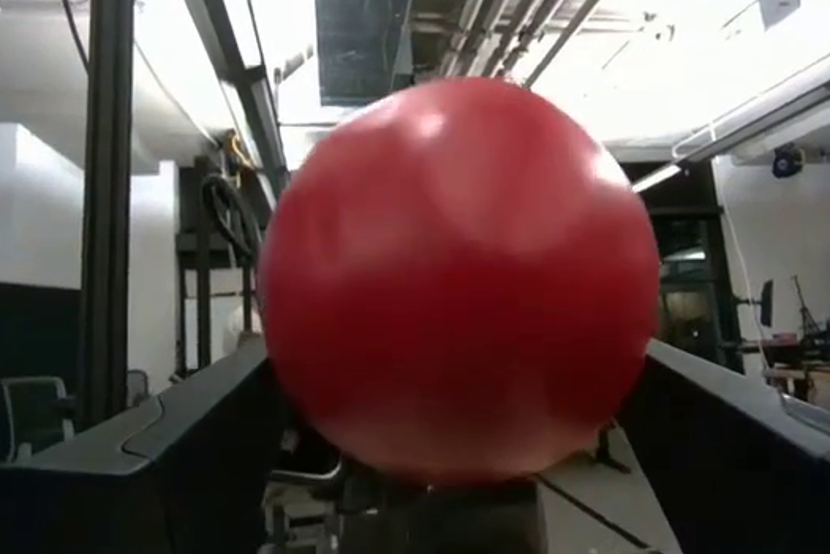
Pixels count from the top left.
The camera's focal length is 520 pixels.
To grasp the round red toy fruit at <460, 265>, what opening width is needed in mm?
62
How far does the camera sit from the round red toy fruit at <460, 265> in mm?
71
